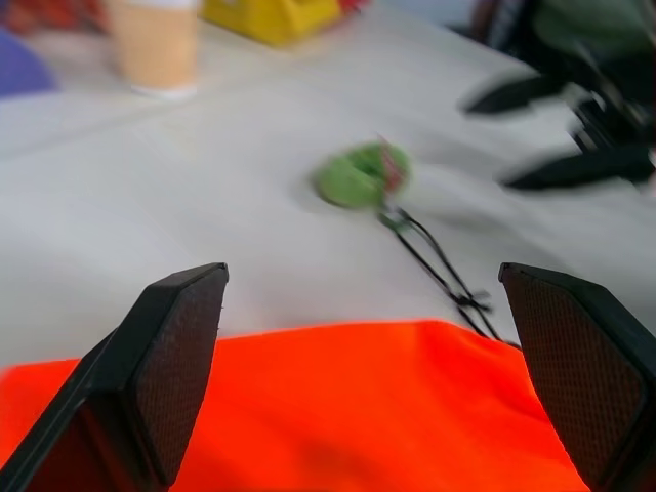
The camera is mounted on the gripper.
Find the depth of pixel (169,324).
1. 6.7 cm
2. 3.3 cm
1. 6.7 cm
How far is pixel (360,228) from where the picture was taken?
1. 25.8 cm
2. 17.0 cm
1. 25.8 cm
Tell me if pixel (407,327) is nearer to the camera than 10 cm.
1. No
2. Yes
1. No
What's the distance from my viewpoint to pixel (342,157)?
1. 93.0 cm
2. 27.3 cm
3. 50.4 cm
2. 27.3 cm
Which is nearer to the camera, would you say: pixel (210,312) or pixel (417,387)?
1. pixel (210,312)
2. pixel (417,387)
1. pixel (210,312)
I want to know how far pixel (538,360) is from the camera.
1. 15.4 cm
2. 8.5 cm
2. 8.5 cm
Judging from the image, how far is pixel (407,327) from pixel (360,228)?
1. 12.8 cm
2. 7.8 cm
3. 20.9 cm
2. 7.8 cm
